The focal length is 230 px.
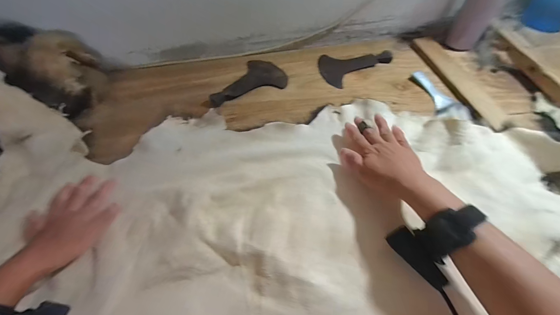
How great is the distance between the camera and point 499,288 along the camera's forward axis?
207mm

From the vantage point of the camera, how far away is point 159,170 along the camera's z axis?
0.372 m

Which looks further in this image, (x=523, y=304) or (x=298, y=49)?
(x=298, y=49)

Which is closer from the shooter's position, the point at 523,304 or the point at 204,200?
the point at 523,304

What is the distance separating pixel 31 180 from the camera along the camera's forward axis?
1.228ft

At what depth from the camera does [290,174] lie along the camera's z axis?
1.232 ft

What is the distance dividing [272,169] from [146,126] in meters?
0.250

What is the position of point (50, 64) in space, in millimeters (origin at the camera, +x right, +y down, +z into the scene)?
(-426, -172, 436)

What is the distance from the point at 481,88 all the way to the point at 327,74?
291 millimetres

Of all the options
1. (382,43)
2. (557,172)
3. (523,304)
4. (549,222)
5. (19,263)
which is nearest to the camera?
(523,304)

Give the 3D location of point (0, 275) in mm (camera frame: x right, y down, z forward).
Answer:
(-291, 123, 245)

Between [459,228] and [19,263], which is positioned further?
[19,263]

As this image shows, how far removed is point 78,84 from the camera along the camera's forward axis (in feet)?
1.558

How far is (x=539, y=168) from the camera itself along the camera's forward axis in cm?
34.0

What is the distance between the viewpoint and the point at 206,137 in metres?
0.412

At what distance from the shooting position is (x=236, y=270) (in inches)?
11.71

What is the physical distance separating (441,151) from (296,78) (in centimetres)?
30.5

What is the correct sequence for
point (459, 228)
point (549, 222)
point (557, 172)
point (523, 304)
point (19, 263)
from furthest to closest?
point (557, 172)
point (549, 222)
point (19, 263)
point (459, 228)
point (523, 304)

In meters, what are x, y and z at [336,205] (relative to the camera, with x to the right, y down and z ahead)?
(0.081, 0.068, 0.334)

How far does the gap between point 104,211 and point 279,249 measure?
245mm

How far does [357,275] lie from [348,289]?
0.021 metres

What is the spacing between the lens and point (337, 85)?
48.9cm
